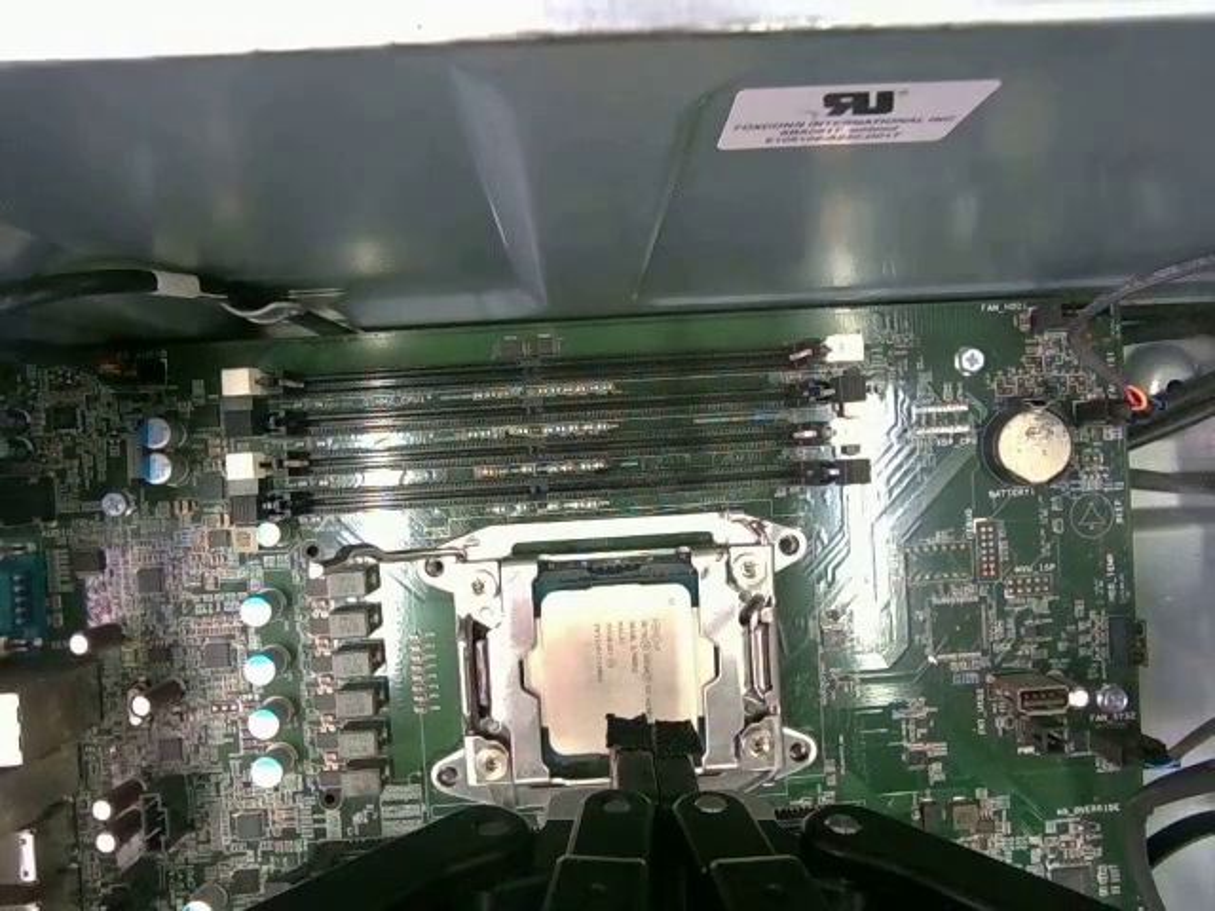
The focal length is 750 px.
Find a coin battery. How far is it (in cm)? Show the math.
Position in the image: (1033, 448)
Opposite edges: (980, 442), (1073, 442)
Span in pixels = 1073 - 980 = 93 px
Physical span: about 2.4 cm
Depth = focal length * physical span / span in pixels = 750 * 2.4 / 93 = 19.4 cm
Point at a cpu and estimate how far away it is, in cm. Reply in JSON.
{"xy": [627, 653], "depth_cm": 19.5}
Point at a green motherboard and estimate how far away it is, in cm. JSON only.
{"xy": [931, 572], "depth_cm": 20.6}
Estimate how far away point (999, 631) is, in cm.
20.7
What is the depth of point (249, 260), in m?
0.14
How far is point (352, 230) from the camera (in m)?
0.13
